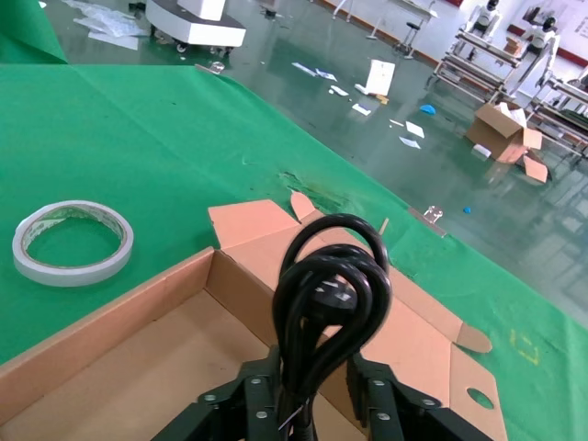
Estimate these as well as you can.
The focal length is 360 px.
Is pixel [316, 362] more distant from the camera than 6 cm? Yes.
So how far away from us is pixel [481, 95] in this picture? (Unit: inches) Close to 226.5 in.
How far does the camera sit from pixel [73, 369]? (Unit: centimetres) I'd estimate 23.5 cm.
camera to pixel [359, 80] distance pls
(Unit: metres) The camera is 4.167 m from pixel [359, 80].
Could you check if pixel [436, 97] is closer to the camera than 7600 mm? Yes.
